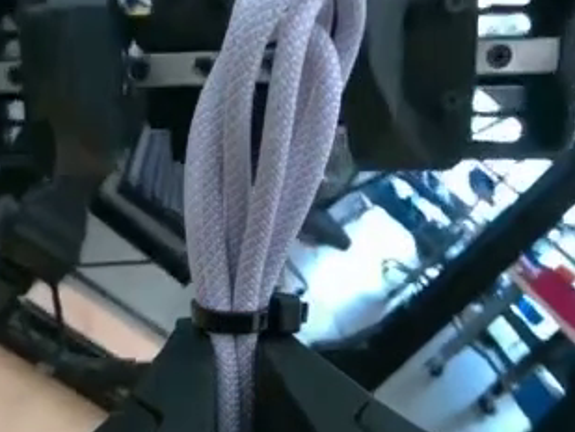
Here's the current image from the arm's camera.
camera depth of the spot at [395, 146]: 17.1 centimetres
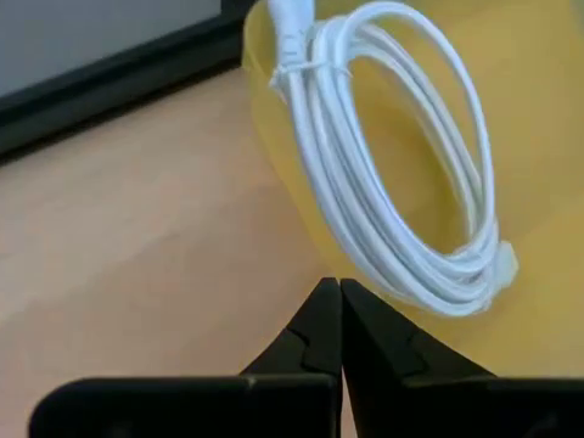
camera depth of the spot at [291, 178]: 20.4 centimetres
